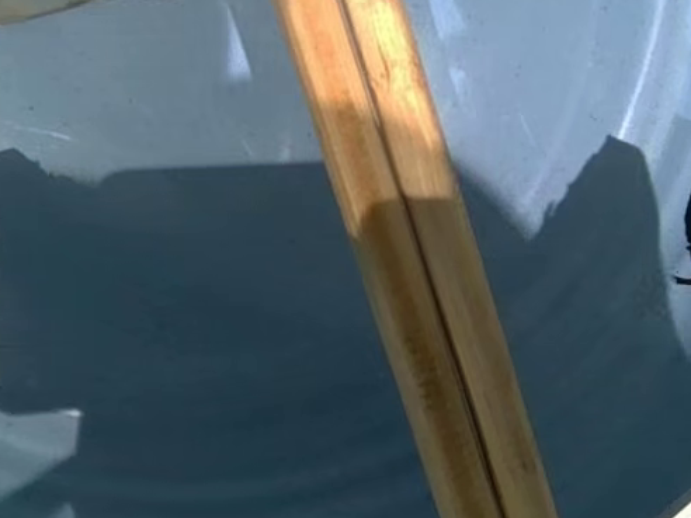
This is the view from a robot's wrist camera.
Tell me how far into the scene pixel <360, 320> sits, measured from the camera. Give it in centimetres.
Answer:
Approximately 15.2 centimetres.
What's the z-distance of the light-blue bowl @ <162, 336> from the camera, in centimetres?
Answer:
It's 15.0 centimetres away.
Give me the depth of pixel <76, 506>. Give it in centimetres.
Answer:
The camera is 14.1 centimetres from pixel <76, 506>.
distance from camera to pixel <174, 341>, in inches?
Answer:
Roughly 5.9 inches.
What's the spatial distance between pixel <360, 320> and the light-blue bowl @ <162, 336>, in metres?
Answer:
I'd say 0.033 metres.
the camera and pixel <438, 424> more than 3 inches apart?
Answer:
Yes.
